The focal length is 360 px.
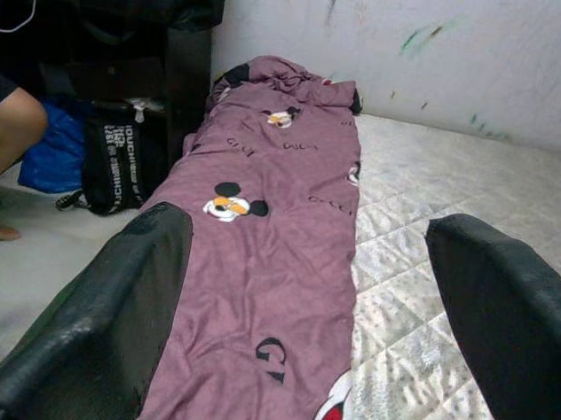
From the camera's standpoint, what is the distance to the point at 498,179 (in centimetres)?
103.4

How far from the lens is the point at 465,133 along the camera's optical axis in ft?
4.296

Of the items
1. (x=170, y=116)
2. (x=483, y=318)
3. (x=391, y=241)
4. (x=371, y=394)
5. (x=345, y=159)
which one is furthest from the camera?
(x=170, y=116)

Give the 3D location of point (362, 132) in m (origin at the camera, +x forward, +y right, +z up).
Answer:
(1.178, 0.271, 0.256)

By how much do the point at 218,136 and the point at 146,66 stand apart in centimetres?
30.9

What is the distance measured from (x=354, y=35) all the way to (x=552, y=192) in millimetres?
782

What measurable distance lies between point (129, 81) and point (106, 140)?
0.716ft

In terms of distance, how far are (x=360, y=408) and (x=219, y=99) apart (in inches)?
40.12

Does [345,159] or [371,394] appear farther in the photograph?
[345,159]

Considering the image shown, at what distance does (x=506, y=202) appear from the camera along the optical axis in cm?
92.9

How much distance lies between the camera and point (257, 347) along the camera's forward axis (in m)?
0.467

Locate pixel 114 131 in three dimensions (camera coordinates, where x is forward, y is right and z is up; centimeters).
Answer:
(113.0, -52.6, 24.9)

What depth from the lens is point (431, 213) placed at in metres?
0.843

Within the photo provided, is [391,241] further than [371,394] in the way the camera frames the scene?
Yes

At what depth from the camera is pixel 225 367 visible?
0.417 m

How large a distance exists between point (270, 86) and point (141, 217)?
1.211 m

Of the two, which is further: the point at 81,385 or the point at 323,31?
the point at 323,31

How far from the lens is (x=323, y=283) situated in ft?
1.874

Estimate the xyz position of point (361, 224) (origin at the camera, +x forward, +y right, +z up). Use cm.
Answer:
(76.7, 17.4, -3.2)

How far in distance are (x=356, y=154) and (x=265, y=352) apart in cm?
64.7

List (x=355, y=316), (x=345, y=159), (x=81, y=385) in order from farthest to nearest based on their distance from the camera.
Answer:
(x=345, y=159)
(x=355, y=316)
(x=81, y=385)

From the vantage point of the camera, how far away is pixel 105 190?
1.207m

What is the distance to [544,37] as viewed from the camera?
3.666 feet
